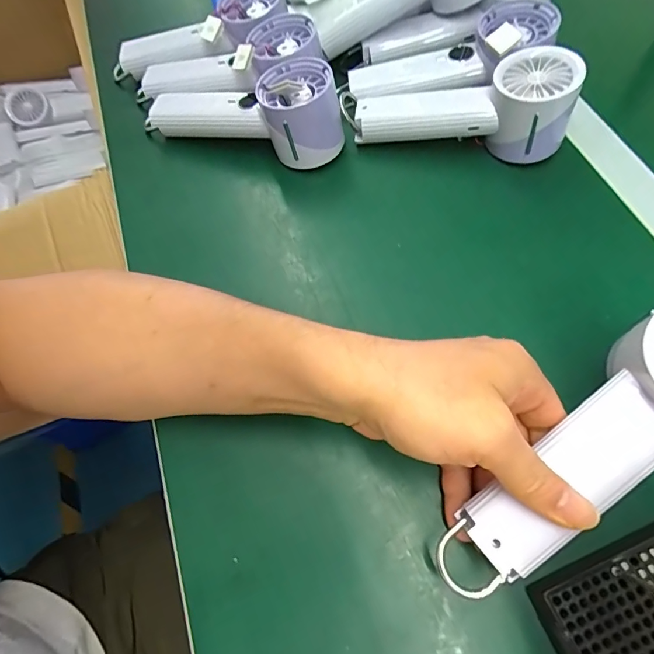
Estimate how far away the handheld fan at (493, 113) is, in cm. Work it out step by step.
Edge pixels: (351, 127), (586, 70)
Real size ~ 20.5 cm
Size in the image = sqrt((586 - 351)**2 + (127 - 70)**2) = 242 px
Focal length ~ 420 px
Distance = focal length * real size / size in the image = 420 * 20.5 / 242 = 35.6 cm
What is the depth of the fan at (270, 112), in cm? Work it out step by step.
Edge pixels: (150, 126), (335, 84)
Real size ~ 16.5 cm
Size in the image = sqrt((335 - 150)**2 + (126 - 84)**2) = 190 px
Distance = focal length * real size / size in the image = 420 * 16.5 / 190 = 36.5 cm
